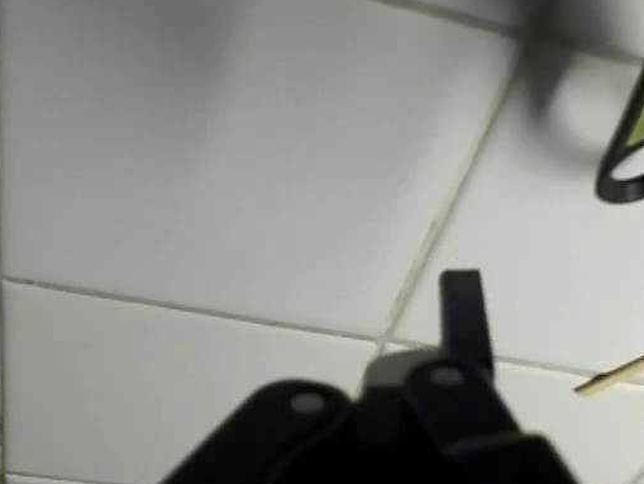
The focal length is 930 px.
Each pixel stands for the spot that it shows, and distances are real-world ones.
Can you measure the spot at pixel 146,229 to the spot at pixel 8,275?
4.3 centimeters
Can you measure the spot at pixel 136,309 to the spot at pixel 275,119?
8.4 centimeters
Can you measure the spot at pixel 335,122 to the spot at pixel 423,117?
1.9 centimeters
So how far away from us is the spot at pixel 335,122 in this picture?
20.7 centimeters
